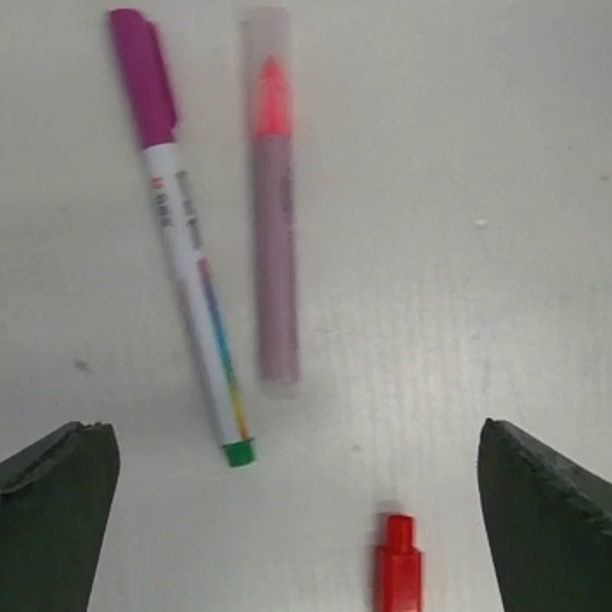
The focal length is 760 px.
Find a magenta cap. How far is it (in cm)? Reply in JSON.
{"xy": [136, 33], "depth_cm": 22.2}
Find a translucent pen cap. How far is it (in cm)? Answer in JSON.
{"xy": [267, 21], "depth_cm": 23.7}
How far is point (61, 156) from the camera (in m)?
0.228
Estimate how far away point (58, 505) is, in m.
0.116
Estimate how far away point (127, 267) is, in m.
0.230
